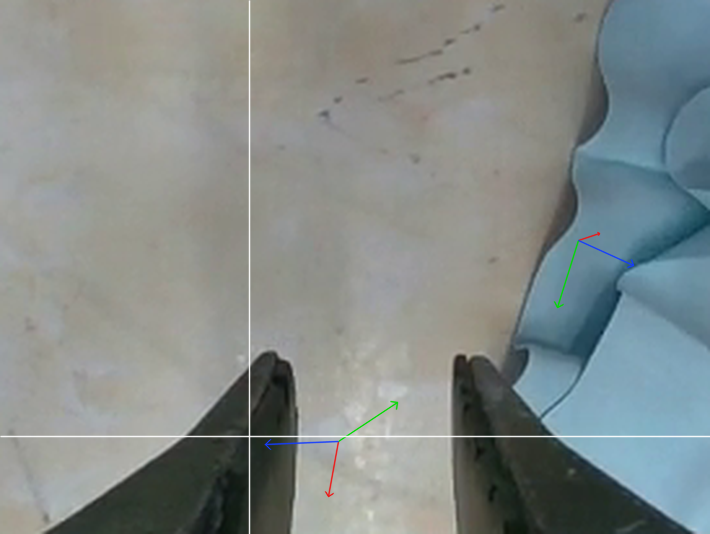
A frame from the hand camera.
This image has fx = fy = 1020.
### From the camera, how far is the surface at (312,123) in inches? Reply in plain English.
The camera is separated from the surface at (312,123) by 7.7 inches.

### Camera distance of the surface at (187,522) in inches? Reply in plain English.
The camera is separated from the surface at (187,522) by 3.5 inches.

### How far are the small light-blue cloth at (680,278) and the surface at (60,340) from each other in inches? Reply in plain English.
The real-world distance between the small light-blue cloth at (680,278) and the surface at (60,340) is approximately 5.4 inches.

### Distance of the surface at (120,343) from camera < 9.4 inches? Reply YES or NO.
YES

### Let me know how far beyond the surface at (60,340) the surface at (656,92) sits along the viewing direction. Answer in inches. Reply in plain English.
The surface at (656,92) is farther from the camera than the surface at (60,340) by 1.5 inches.

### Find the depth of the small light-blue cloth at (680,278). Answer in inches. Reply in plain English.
From where the picture was taken, the small light-blue cloth at (680,278) is about 9.1 inches away.

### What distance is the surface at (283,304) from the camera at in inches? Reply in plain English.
The camera sees the surface at (283,304) at a depth of 7.9 inches.

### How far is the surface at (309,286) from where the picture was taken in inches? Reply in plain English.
The camera sees the surface at (309,286) at a depth of 7.9 inches.

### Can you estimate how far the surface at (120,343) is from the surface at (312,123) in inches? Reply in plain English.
The vector from the surface at (312,123) to the surface at (120,343) has a length of 2.2 inches.

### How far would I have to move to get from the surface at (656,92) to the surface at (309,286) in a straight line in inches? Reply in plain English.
Measured in 3D, the distance from the surface at (656,92) to the surface at (309,286) is 3.5 inches.

